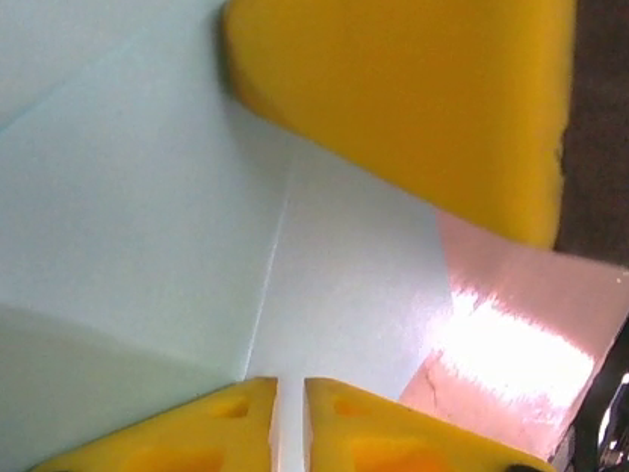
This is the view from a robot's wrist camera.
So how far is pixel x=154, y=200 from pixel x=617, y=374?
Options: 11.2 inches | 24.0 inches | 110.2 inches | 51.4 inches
11.2 inches
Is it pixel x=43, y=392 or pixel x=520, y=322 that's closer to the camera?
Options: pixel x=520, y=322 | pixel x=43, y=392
pixel x=43, y=392
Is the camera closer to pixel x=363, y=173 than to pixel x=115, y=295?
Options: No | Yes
No
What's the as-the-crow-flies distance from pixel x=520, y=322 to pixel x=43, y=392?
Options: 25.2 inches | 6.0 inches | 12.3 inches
6.0 inches
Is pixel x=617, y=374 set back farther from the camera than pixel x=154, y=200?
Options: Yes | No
Yes
